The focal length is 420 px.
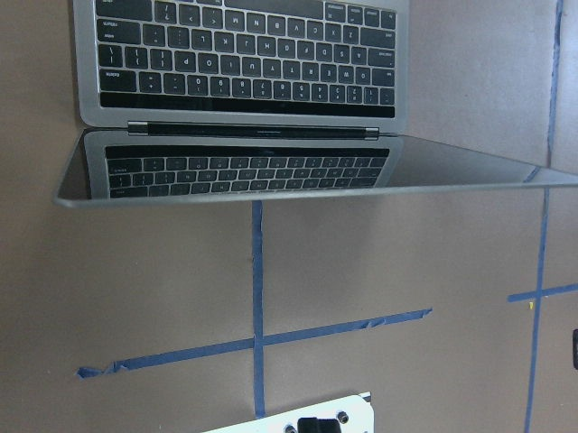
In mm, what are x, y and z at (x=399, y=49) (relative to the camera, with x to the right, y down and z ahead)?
(111, -171, 423)

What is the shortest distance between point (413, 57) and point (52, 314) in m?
0.417

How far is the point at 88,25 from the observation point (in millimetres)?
316

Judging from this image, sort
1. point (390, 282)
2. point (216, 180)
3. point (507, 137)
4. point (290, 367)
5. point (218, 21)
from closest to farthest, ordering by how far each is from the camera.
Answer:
point (216, 180), point (218, 21), point (290, 367), point (390, 282), point (507, 137)

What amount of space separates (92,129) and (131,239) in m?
0.093

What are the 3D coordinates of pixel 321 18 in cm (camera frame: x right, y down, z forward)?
(2.9, -18.5, 38.7)

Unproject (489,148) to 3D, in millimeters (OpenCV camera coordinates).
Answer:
(236, -84, 496)

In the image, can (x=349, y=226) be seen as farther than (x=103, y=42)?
Yes

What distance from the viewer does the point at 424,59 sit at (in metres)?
0.446

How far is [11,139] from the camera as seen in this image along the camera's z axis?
0.312 metres

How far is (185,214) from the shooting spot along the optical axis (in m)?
0.368

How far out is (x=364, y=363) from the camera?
1.518ft

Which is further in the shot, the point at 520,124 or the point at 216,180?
the point at 520,124

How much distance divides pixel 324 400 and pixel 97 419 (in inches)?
8.76

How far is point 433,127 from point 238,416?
36.3cm

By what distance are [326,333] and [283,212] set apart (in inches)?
5.43

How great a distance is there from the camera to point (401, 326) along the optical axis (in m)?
0.477

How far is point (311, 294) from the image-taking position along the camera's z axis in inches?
16.79

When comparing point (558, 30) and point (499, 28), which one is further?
point (558, 30)

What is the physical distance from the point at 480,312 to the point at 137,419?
0.407 m

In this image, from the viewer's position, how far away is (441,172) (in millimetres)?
243

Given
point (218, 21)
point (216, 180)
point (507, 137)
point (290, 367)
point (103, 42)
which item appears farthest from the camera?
point (507, 137)

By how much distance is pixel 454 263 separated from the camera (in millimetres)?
497
